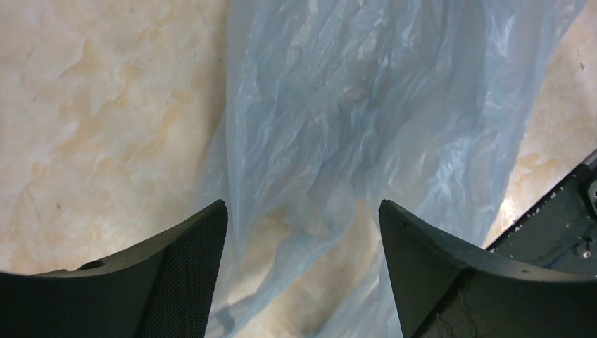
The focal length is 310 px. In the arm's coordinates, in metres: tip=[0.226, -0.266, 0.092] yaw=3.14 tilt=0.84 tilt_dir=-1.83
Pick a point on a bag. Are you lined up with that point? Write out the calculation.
Bag: pixel (366, 105)
Going straight down, the gripper lands at: (274, 188)
Error right in the image ≈ 0.072 m
Error up in the image ≈ 0.062 m
Image right, in the arm's axes = (cos(yaw), sin(yaw)) = (cos(3.14), sin(3.14)) = (-1.000, 0.002)
Image up, in the arm's axes = (-sin(yaw), cos(yaw)) = (-0.002, -1.000)
Move = error right * image right + error up * image up = 0.072 * (-1.000, 0.002) + 0.062 * (-0.002, -1.000) = (-0.072, -0.062) m
Target = tip + move = (0.226, -0.266) + (-0.072, -0.062) = (0.154, -0.328) m
Length of the move = sqrt((-0.072)^2 + (-0.062)^2) = 0.095 m
Lined up (within 0.02 m)? 0.095 >= 0.02, so no
